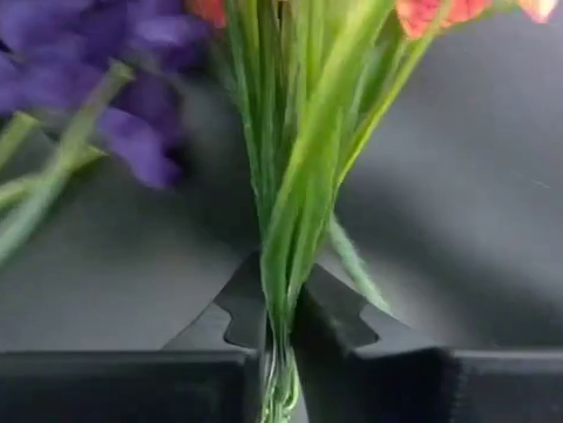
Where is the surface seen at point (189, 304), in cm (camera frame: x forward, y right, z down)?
(12.7, -3.1, 3.2)

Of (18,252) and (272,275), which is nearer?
(272,275)

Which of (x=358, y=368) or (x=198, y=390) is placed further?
(x=358, y=368)

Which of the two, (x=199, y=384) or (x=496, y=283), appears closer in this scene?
(x=199, y=384)

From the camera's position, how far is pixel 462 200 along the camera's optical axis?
127 mm

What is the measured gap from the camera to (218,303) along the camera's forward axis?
0.240 feet

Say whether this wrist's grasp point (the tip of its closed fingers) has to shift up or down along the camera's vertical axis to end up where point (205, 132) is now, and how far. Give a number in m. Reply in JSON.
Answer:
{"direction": "up", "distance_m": 0.042}

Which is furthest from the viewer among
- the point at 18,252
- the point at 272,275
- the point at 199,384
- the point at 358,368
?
the point at 18,252

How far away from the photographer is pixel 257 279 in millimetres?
86

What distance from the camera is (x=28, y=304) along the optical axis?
12.3 cm

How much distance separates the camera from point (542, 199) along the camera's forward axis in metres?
0.129

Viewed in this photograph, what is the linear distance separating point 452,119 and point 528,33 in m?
0.032

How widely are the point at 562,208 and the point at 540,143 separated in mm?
23

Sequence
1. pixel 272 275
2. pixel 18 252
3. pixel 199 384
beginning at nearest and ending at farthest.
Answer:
pixel 199 384
pixel 272 275
pixel 18 252

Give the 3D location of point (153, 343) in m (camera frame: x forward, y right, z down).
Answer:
(0.130, -0.045, 0.046)

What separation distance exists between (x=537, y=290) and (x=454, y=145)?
59 millimetres

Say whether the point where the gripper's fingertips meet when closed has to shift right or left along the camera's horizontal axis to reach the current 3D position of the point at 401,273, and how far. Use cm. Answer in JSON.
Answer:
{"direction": "right", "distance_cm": 3.8}

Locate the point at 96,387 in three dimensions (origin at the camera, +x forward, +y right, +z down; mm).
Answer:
(33, -17, 16)

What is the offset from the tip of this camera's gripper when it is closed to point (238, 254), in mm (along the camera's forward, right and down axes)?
(14, -15, -4)

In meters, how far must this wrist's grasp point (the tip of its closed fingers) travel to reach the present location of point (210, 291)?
0.032

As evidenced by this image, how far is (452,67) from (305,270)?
0.077 metres

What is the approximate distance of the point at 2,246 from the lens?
0.117 meters

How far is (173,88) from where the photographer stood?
11.3 cm

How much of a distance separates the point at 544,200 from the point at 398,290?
0.179 ft

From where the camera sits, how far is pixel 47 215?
0.116 meters

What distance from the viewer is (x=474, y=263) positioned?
0.132m

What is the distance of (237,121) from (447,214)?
0.073 metres
